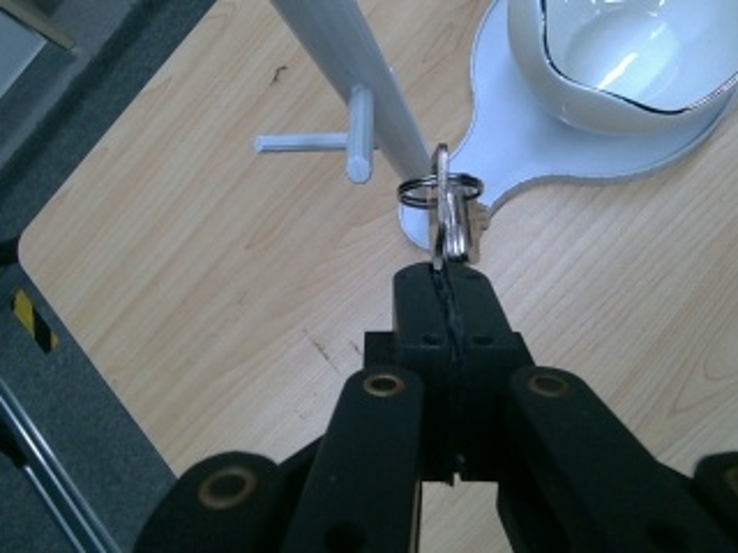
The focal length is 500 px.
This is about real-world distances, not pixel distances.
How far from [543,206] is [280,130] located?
209 mm

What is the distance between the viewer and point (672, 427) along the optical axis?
290 millimetres

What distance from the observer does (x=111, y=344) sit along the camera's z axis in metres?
0.415

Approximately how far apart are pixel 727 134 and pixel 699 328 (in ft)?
0.403

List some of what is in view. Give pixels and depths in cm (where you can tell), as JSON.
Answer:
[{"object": "peg", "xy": [358, 132], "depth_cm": 14.6}, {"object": "keys", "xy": [450, 213]}, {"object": "white stand", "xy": [358, 70], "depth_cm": 16.0}]

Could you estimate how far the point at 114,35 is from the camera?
1.279 metres

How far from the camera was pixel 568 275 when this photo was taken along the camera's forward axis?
31.9 centimetres

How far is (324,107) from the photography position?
15.28 inches

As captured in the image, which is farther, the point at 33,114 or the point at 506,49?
the point at 33,114

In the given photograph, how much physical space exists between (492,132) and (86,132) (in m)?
1.247

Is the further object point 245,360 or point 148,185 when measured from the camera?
point 148,185

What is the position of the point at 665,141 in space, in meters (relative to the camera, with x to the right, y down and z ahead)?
(0.183, -0.083, 0.301)

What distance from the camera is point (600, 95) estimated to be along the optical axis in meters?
0.244

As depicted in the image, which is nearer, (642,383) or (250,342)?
(642,383)

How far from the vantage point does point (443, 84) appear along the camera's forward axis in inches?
14.26

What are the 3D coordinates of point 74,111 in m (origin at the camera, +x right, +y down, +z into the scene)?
(-0.743, -0.418, 1.284)

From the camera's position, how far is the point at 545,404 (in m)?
0.069
